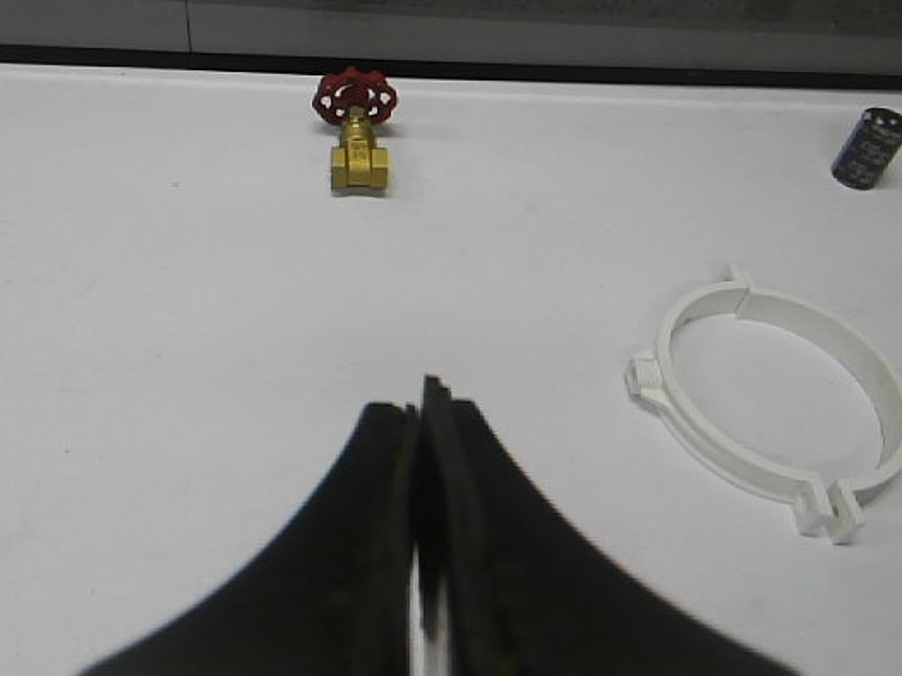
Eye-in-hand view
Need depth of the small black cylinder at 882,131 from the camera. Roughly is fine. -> ~52cm.
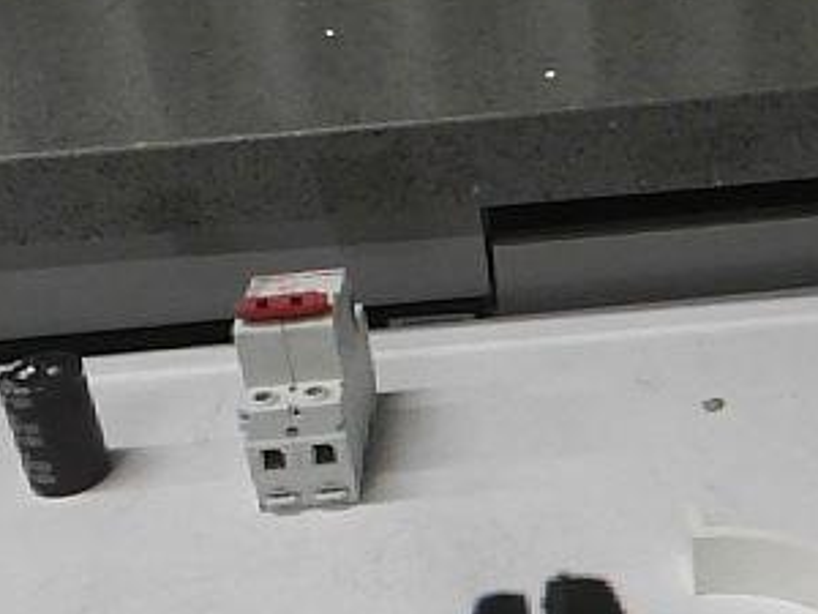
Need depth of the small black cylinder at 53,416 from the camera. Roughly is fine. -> ~48cm.
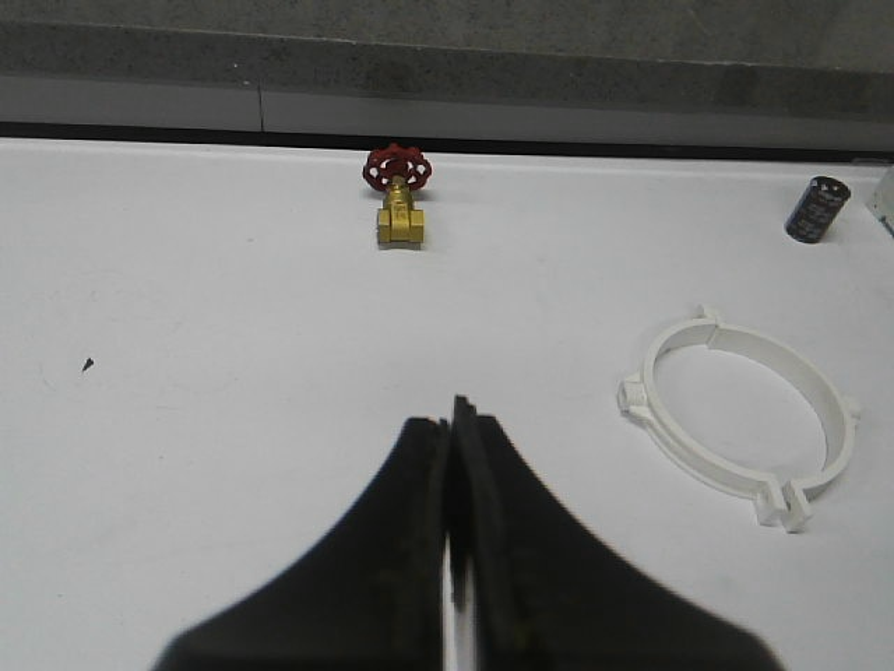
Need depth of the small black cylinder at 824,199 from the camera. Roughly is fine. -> ~52cm.
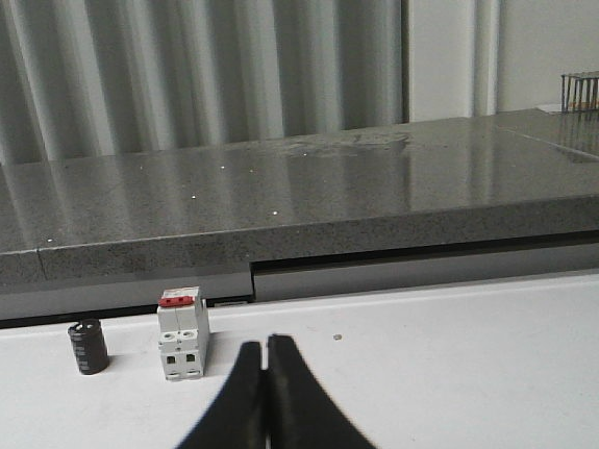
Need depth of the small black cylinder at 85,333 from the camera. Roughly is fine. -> ~48cm.
